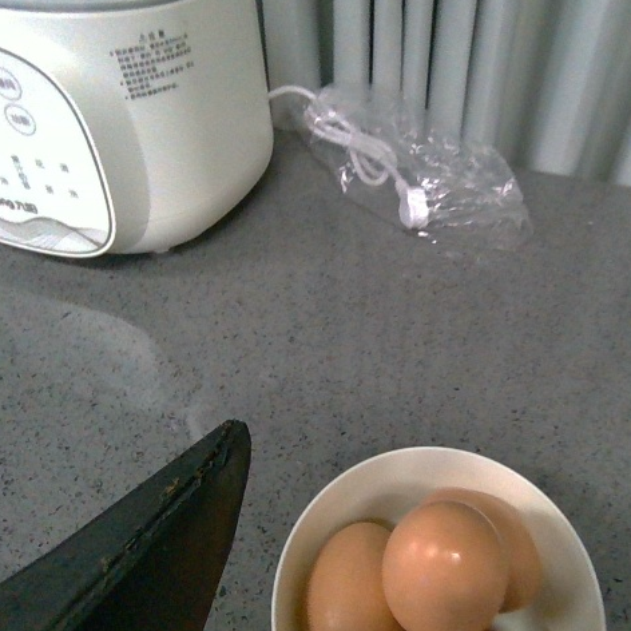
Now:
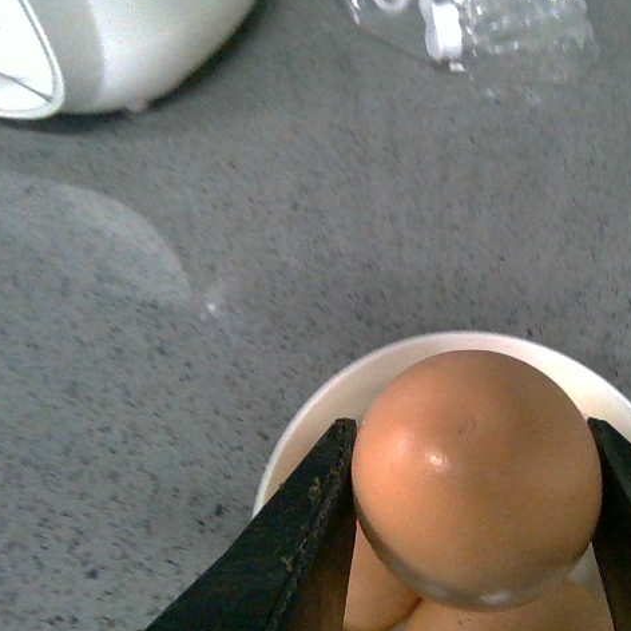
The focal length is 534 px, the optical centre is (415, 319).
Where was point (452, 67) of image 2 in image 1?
[420, 234]
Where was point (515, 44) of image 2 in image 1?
[469, 220]
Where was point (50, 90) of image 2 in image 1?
[103, 239]
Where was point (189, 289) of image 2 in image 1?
[201, 405]
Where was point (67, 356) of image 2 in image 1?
[94, 457]
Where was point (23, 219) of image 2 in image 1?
[59, 339]
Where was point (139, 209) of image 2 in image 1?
[160, 335]
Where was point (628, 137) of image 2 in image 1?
[556, 296]
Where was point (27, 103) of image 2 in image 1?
[80, 247]
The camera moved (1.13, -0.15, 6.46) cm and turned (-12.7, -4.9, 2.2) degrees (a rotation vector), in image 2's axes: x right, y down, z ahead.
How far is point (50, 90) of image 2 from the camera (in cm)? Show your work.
Match in image 1: (103, 239)
Lens distortion: small
With the camera's turn undone = (103, 239) rotated by (12.7, 4.9, -2.2) degrees = (141, 130)
Shift in x = 141 - 50 = 91 px
Pixels from centre = 141 - 415 = -274 px
Depth = (focal length * move right - pixels from centre * move ahead) / shift = (534 * 1.13 - (-274) * 6.46) / 91 = (603.42 - (-1770.04)) / 91 = 2373.46 / 91 = 26.1 cm
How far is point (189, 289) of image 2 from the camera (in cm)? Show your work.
Match in image 1: (201, 405)
Lens distortion: small
With the camera's turn undone = (201, 405) rotated by (12.7, 4.9, -2.2) degrees = (256, 292)
Shift in x = 256 - 189 = 67 px
Pixels from centre = 256 - 415 = -159 px
Depth = (focal length * move right - pixels from centre * move ahead) / shift = (534 * 1.13 - (-159) * 6.46) / 67 = (603.42 - (-1027.14)) / 67 = 1630.56 / 67 = 24.3 cm
